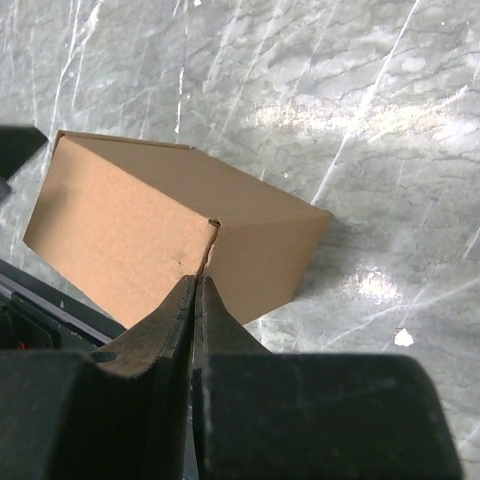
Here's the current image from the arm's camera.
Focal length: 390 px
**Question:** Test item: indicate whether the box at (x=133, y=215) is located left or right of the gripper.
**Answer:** left

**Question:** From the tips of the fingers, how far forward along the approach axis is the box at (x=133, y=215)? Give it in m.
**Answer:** 0.031

